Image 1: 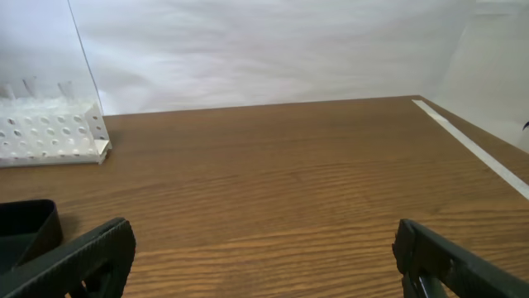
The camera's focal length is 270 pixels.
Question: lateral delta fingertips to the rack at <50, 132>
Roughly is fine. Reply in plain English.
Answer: Relative to the jaws, the side-to-side position of the rack at <50, 132> is 338 mm to the left.

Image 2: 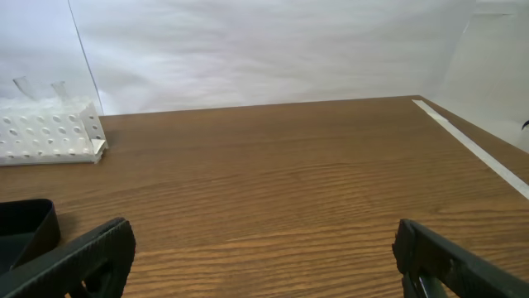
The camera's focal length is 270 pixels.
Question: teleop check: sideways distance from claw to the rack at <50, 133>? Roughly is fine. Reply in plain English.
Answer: The left/right displacement of the rack at <50, 133> relative to the tool tip is 339 mm to the left.

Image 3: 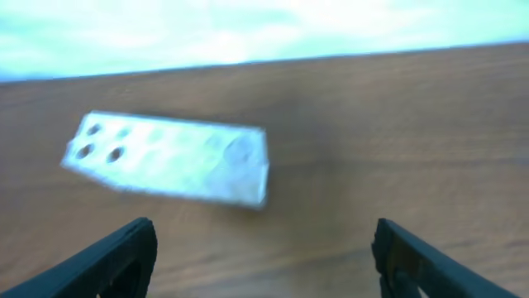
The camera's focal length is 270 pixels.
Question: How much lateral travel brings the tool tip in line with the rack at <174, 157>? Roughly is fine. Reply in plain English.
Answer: The lateral move that lines the hand up with the rack at <174, 157> is 91 mm to the left.

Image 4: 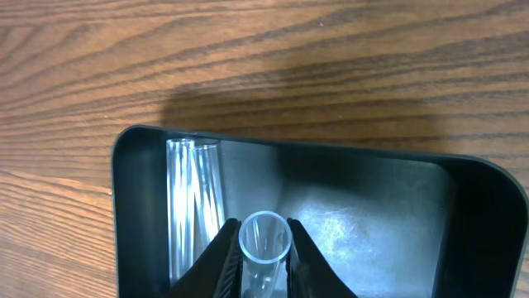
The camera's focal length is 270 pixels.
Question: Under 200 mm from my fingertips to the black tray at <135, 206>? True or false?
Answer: true

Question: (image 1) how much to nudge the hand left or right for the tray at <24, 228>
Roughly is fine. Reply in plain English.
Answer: The off-center distance of the tray at <24, 228> from the gripper centerline is 284 mm to the left.

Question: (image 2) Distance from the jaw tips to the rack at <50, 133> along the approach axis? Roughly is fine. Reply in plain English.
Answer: Depth-wise, along the approach, the rack at <50, 133> lies in front of the fingers by 260 mm.

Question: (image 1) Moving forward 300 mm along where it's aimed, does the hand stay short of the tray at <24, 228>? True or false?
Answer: false

